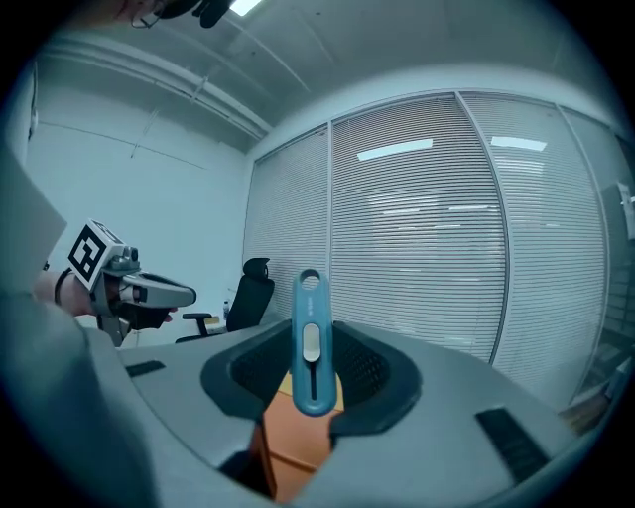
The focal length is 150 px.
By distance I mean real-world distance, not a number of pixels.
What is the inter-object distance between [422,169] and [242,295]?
1.600 metres

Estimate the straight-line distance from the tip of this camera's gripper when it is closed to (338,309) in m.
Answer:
0.935

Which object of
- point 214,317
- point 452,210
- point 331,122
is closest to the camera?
point 452,210

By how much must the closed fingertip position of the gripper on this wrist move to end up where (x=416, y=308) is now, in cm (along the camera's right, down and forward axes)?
(55.8, 26.3, 61.3)

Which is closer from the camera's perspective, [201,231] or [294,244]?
[294,244]

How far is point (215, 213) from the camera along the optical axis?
153.6 cm

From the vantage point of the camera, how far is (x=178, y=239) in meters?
1.209

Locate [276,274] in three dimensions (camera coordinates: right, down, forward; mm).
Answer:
(-368, 205, 1309)

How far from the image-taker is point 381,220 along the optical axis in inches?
34.12

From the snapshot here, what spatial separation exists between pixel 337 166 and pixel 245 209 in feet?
3.907

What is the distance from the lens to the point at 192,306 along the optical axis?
1.297 m

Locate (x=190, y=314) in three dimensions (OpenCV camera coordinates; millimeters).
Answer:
(-1015, 503, 942)

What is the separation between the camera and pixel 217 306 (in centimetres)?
152.0

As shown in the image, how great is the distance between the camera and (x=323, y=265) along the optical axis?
41.75 inches

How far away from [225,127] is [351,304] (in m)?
2.628

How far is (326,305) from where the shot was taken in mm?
105

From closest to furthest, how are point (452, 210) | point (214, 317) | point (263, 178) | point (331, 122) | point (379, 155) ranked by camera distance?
point (452, 210)
point (379, 155)
point (331, 122)
point (214, 317)
point (263, 178)

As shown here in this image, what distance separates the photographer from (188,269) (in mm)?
1287

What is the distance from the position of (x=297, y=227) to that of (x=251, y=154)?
1467mm

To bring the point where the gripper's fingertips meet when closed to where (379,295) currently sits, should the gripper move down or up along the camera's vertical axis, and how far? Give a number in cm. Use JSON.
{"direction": "down", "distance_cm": 20.8}

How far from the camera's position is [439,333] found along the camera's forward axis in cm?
63.1

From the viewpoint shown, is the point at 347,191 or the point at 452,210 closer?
the point at 452,210

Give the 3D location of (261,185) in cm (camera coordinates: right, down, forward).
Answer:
(-63.3, -75.3, 155.9)

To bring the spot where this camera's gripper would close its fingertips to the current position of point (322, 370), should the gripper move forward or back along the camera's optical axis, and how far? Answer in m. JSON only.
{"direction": "back", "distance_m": 0.025}

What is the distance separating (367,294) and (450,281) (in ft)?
1.576

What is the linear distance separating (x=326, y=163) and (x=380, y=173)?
1.509 feet
